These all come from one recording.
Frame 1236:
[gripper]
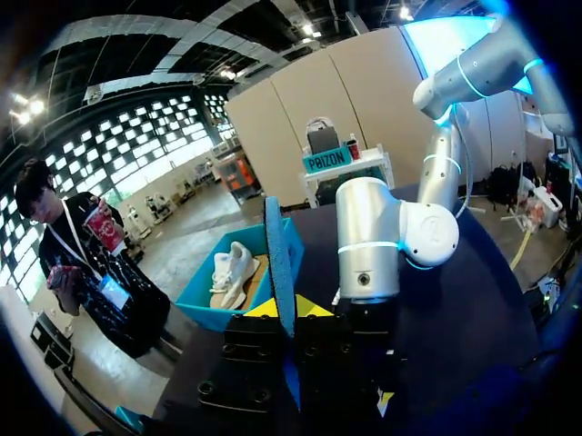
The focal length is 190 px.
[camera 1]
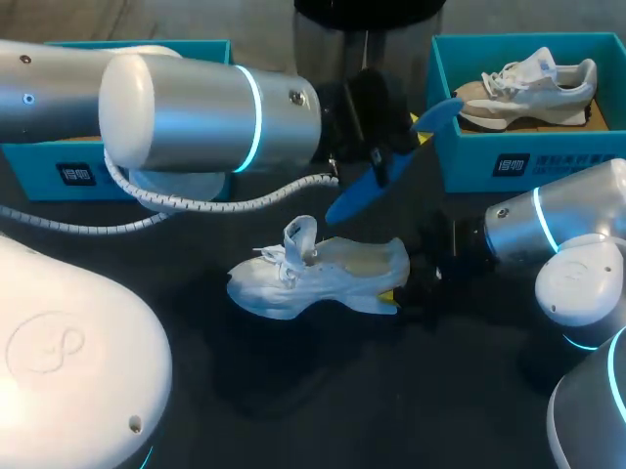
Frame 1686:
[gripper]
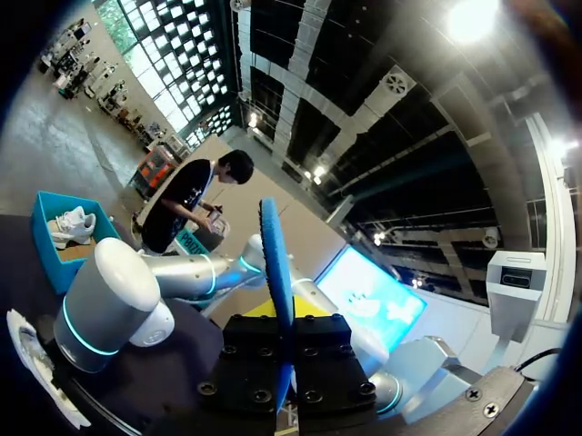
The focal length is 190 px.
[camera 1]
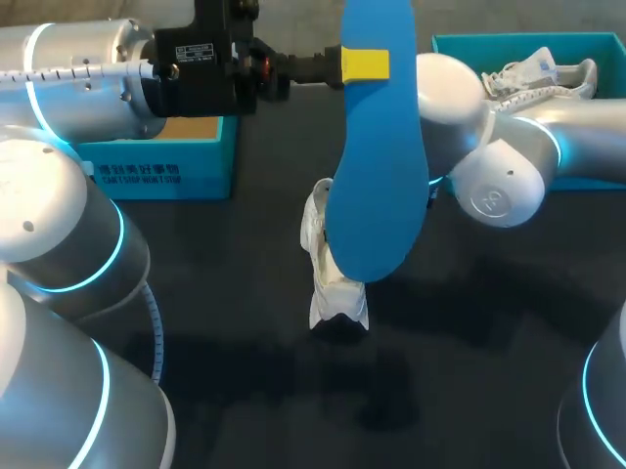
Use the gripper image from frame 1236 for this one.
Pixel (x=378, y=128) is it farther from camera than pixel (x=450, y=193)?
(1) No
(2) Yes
2
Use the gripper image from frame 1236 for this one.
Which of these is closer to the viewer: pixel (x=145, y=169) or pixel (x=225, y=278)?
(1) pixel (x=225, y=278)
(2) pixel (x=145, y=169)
1
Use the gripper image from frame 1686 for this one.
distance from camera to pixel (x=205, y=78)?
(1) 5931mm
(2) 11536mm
1
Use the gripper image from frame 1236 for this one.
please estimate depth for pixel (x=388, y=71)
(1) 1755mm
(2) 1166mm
2
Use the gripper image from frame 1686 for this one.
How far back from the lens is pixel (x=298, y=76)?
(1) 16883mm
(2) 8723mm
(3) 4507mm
3
